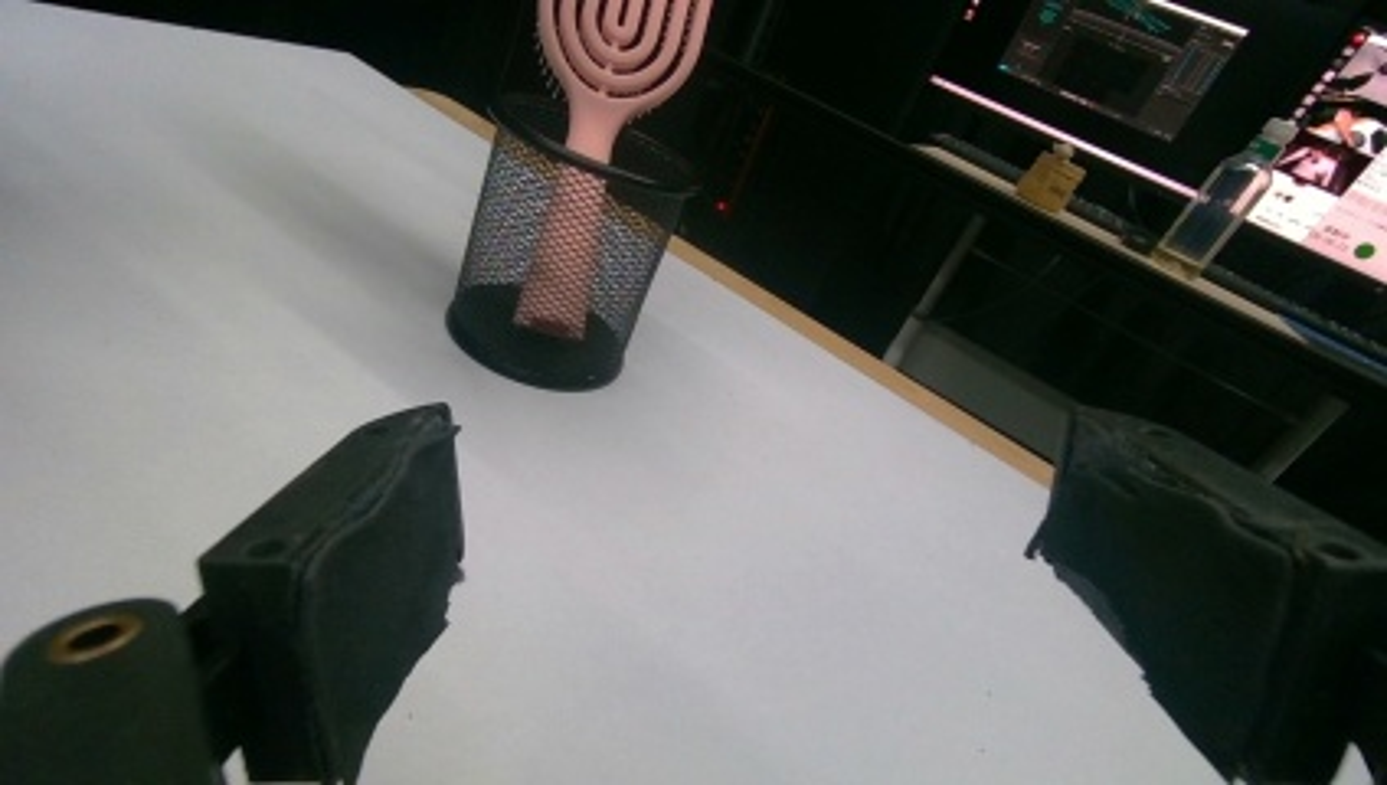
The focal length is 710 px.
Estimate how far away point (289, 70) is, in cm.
52.3
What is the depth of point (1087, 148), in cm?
144.3
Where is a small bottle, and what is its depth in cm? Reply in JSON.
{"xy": [1234, 188], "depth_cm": 110.1}
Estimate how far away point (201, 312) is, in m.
0.258
